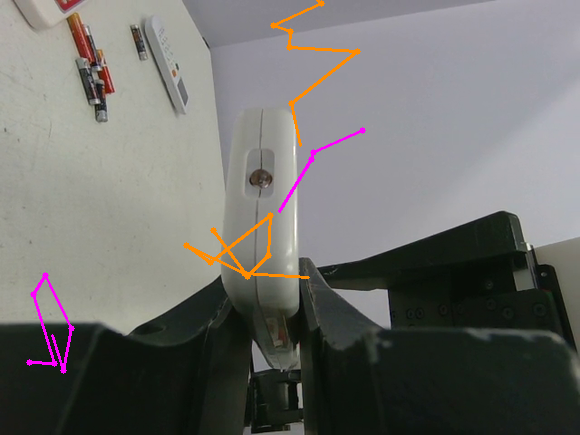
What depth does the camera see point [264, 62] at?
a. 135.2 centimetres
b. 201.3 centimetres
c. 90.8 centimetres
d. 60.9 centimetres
c. 90.8 centimetres
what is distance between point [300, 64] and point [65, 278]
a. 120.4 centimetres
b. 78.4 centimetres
b. 78.4 centimetres
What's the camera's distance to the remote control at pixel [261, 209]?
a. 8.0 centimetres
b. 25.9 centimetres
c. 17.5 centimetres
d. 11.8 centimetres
a. 8.0 centimetres
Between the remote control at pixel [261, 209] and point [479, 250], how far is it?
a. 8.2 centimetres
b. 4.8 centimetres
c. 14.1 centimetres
c. 14.1 centimetres
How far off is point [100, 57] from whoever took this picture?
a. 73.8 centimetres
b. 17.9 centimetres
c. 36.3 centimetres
c. 36.3 centimetres
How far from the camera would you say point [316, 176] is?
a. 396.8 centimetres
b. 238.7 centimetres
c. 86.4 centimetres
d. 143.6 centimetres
c. 86.4 centimetres
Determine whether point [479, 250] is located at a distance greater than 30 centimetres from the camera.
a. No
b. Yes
a. No
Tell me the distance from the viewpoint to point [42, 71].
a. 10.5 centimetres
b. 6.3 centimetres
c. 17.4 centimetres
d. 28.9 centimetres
d. 28.9 centimetres
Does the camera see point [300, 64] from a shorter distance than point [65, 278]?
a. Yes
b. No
b. No
